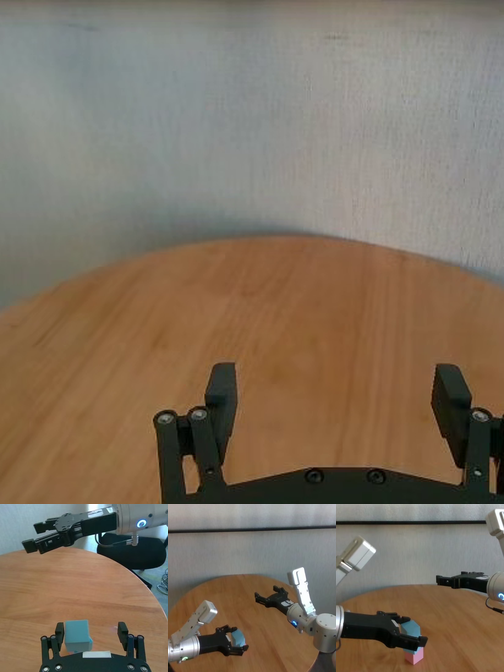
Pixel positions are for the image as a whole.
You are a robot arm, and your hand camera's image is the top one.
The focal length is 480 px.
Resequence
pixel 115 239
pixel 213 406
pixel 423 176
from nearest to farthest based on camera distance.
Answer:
pixel 213 406
pixel 423 176
pixel 115 239

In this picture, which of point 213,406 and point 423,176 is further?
point 423,176

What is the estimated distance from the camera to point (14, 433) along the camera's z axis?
0.35 m

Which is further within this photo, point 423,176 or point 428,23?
point 423,176

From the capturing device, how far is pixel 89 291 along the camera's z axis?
48.7 cm

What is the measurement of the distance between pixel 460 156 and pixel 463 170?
13 millimetres

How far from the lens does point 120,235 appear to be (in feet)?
2.41

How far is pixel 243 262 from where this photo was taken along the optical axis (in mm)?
501

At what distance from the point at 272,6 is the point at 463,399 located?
1.284 ft

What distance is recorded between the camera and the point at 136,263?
0.52 meters

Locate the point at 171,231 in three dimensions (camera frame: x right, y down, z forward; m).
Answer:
(-0.107, -0.027, 0.670)

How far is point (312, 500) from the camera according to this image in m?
0.10

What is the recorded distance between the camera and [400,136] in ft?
1.40

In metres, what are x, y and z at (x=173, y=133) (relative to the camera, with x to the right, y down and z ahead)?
(-0.091, -0.139, 0.572)

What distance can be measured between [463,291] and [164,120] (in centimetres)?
37.8

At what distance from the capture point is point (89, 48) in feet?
1.87
